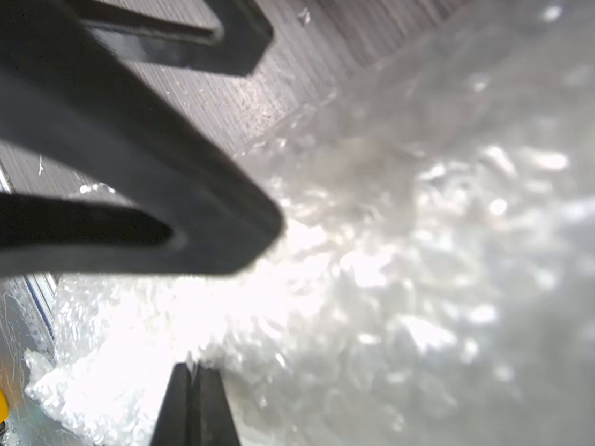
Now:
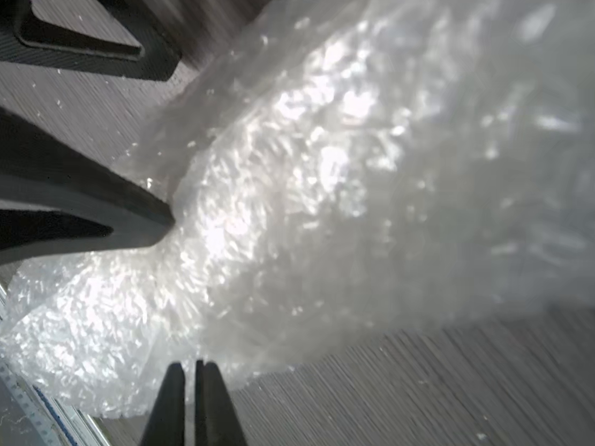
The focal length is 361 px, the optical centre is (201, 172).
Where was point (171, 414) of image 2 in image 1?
on the gripper
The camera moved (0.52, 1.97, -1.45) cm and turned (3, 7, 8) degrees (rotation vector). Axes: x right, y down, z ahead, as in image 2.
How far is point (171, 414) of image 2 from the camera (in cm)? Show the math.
In image 1: it moves with the camera, so can't triangulate
Depth by eye ≈ 7.3 cm
